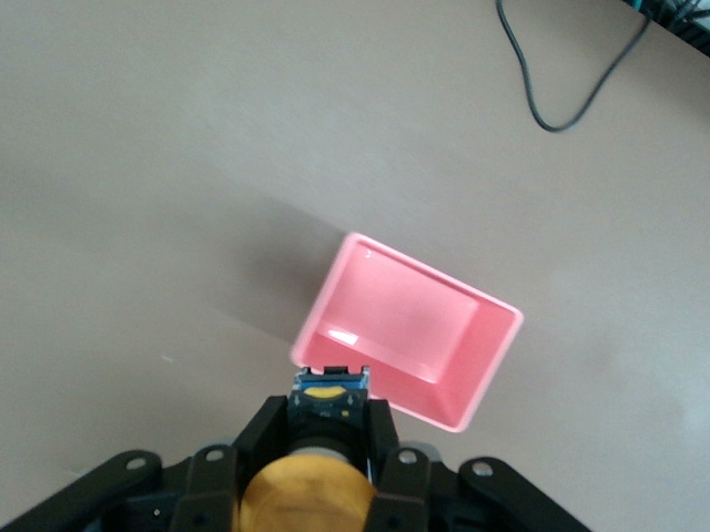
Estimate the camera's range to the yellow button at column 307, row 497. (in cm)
It's roughly 10.7 cm from the lens.
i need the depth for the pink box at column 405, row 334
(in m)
Somewhere near 0.393 m.
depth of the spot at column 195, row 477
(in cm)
10.6 cm.
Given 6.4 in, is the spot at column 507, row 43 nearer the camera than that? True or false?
False
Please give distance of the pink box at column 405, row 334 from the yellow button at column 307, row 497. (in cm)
Roughly 29.1 cm.
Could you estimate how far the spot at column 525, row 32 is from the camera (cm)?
The spot at column 525, row 32 sits about 36.3 cm away.
